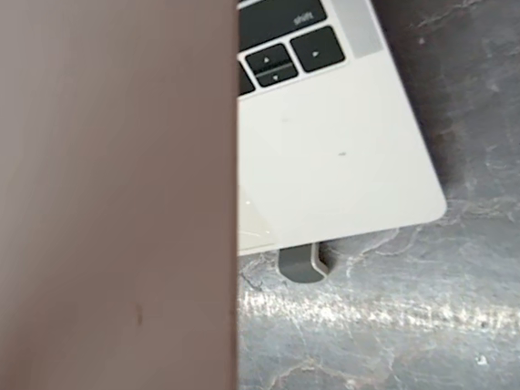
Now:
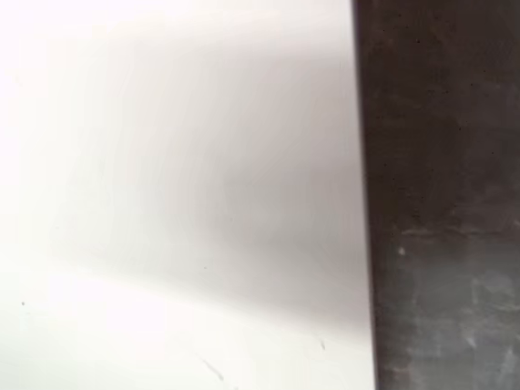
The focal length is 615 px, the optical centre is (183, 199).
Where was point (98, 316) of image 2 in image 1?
hidden
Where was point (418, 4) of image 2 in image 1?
out of view
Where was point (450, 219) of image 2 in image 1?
out of view
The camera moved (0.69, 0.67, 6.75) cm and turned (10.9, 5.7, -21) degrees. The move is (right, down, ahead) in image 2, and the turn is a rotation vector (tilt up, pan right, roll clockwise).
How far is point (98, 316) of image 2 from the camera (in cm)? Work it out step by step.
In image 1: hidden, so can't triangulate
Depth by eye ≈ 22.8 cm
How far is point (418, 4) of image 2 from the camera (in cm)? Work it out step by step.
In image 1: out of view, so can't triangulate
Depth by eye ≈ 23.7 cm
